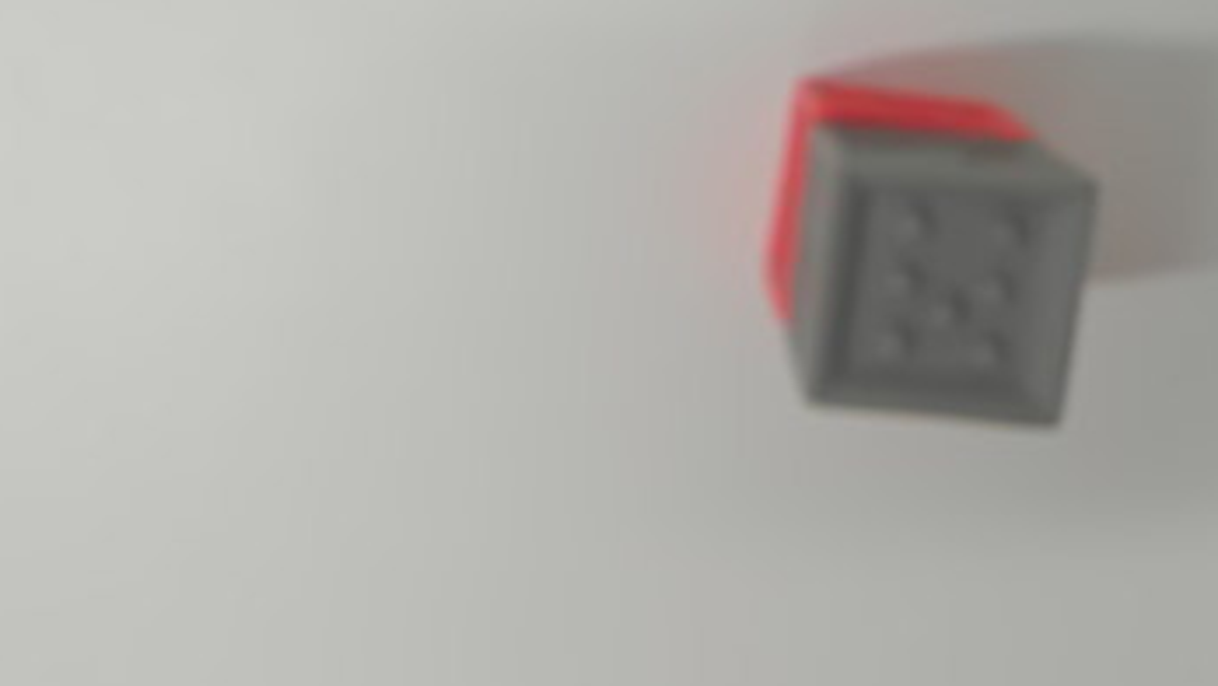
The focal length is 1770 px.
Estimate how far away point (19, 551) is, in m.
0.486
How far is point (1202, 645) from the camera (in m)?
0.501
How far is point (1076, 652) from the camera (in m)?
0.501
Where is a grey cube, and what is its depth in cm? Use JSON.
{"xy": [943, 246], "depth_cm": 37.0}
